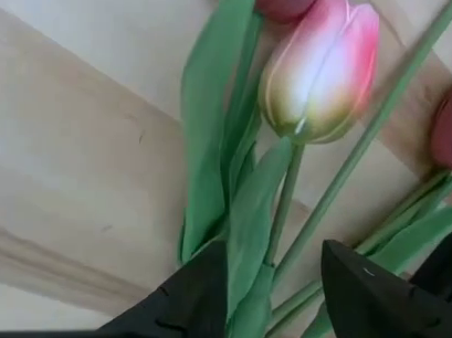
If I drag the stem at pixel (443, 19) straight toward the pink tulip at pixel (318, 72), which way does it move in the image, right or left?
Left
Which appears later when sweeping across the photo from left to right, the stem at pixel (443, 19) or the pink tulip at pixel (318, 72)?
The stem
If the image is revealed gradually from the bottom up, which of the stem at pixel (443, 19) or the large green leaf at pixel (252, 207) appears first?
The large green leaf
